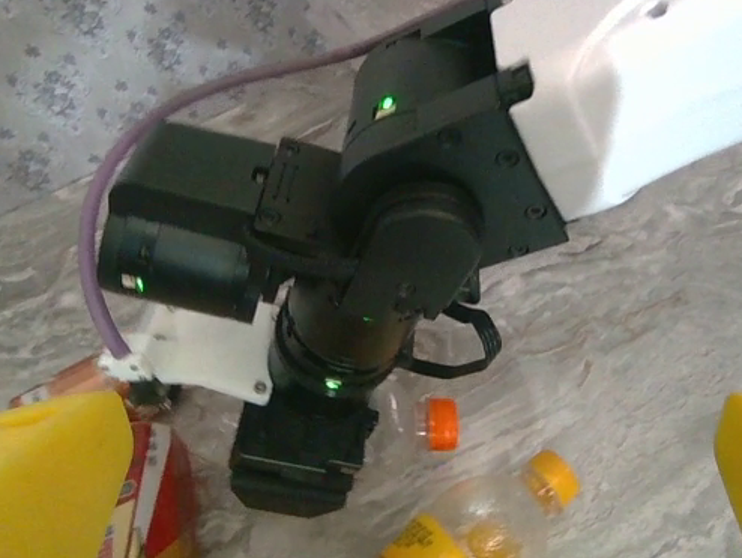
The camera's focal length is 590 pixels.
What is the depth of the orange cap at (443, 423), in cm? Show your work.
True span ≈ 2.9 cm
Edges: (443, 399), (443, 450)
Apparent span = 450 − 399 = 51 px
Depth = focal length × true span / apparent span = 590 × 2.9 / 51 = 33.5 cm
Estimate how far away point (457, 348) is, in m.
0.444
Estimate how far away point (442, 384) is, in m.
0.414
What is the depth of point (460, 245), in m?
0.171
